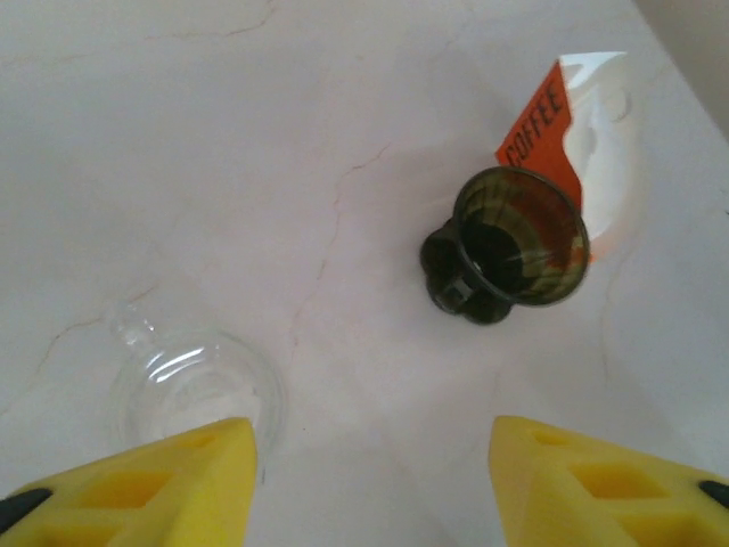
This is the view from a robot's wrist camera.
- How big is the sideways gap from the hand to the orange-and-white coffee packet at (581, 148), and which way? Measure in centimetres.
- From here, 15.5 centimetres right.
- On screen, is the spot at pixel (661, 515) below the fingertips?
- Yes.
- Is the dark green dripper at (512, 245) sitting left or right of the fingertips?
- Right, judging by the image.
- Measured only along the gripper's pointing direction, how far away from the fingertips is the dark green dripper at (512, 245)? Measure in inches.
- 10.6 inches more.
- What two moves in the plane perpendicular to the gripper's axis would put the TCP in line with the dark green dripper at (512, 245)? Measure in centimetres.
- The gripper should go 11.6 centimetres right and 6.6 centimetres down.
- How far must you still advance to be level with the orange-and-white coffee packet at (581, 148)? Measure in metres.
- The orange-and-white coffee packet at (581, 148): 0.266 metres.
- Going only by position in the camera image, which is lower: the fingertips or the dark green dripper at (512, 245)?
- In the camera image, the fingertips appear lower than the dark green dripper at (512, 245).
